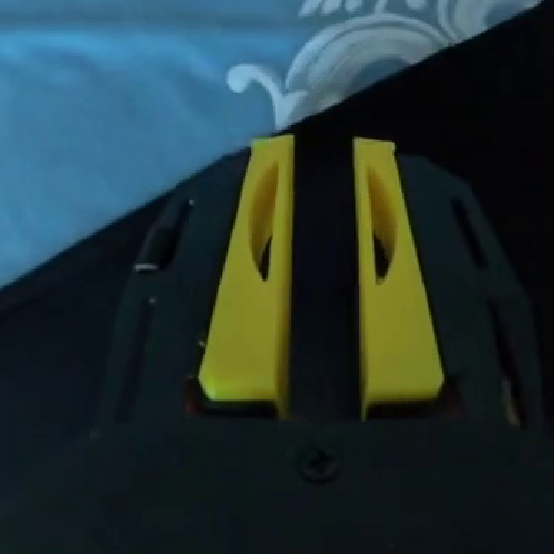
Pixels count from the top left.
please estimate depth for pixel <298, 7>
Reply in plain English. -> Around 19.8 centimeters.
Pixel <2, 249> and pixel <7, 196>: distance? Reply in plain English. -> 3.0 centimeters or so.
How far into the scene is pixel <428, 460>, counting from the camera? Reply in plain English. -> 5.5 centimeters or so.
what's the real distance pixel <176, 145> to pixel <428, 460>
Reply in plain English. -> Just about 19.2 centimeters.
